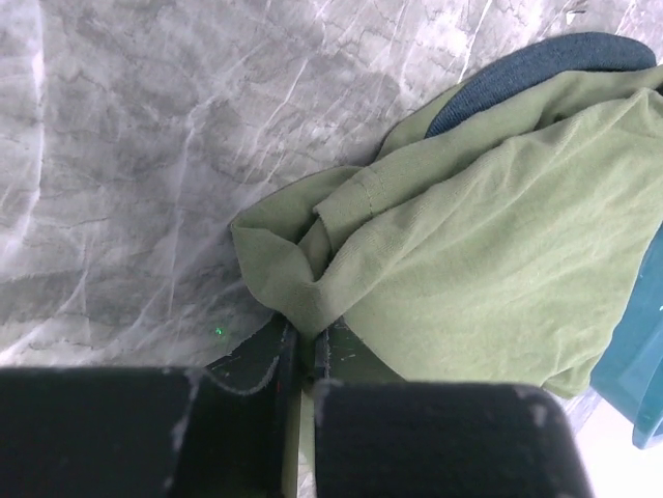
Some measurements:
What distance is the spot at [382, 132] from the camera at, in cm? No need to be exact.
Approx. 14 centimeters.

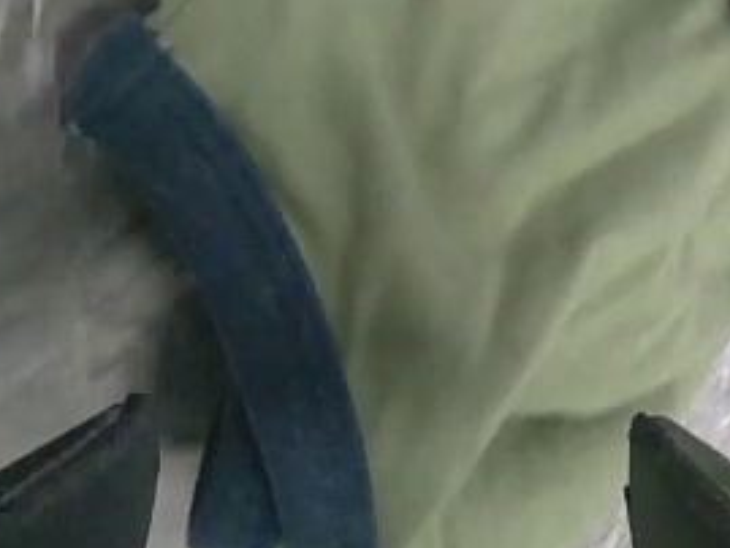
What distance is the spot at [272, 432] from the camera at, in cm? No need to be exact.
Approx. 17 centimeters.

